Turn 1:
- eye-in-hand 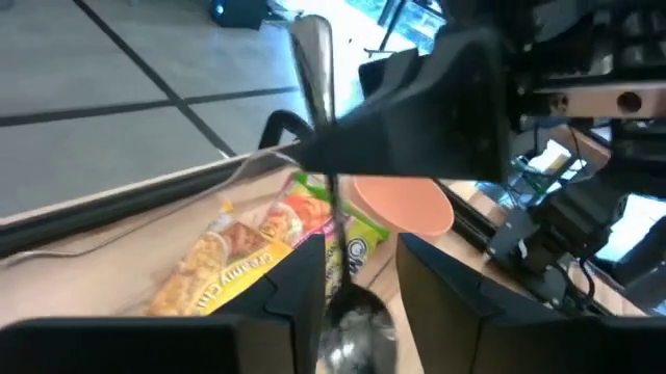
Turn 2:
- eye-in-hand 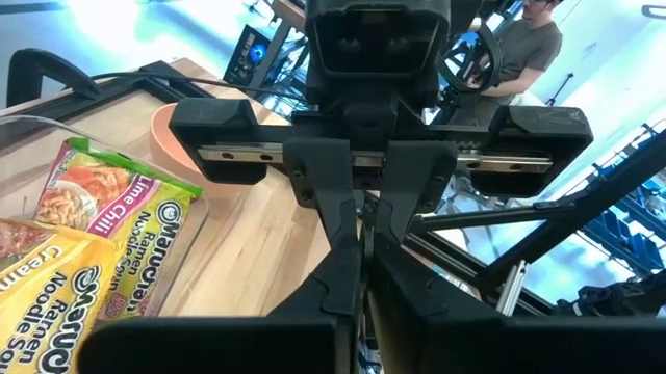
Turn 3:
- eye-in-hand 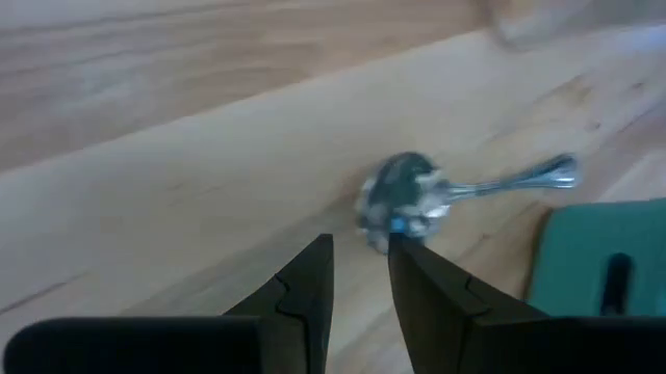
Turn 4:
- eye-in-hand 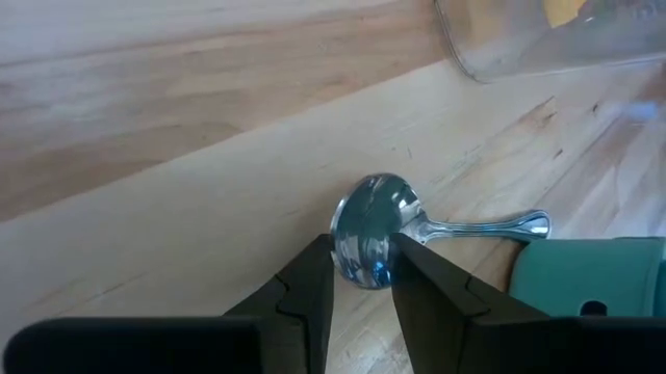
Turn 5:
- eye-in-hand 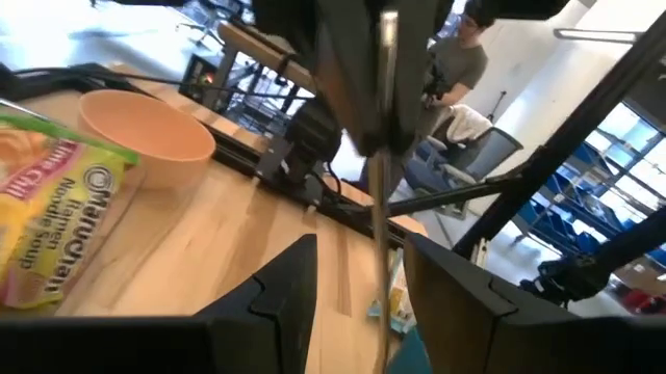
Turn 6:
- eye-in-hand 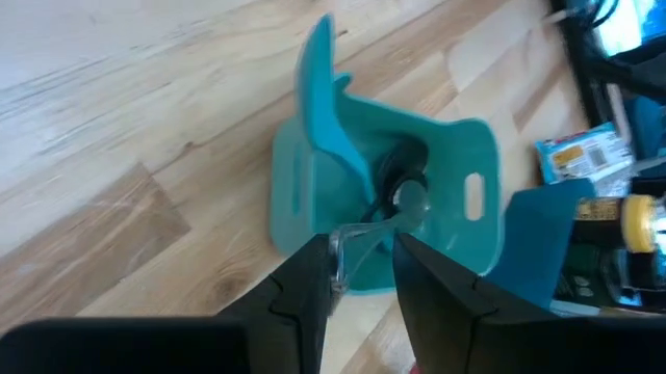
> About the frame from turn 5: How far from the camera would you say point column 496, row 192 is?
0.581 m
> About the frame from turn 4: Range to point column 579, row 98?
0.235 m
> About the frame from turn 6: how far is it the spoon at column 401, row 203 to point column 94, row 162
0.171 m
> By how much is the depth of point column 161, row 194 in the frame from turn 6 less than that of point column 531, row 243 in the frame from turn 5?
3.992 m
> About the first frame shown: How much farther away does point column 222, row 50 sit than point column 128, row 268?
2.456 m
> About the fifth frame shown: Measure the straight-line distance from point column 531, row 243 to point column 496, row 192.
4.218 m
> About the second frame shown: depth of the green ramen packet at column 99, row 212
0.273 m
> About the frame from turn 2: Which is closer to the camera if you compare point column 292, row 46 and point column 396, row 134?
point column 396, row 134
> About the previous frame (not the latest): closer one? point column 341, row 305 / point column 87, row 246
point column 87, row 246
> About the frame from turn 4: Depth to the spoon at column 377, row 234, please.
0.116 m
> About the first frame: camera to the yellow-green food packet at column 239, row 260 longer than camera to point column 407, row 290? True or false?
true
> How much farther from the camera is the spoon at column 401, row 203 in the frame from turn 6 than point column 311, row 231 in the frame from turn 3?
0.109 m
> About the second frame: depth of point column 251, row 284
0.399 m
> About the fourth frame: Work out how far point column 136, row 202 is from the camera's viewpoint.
0.078 m
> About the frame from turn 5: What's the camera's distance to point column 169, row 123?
0.460 m
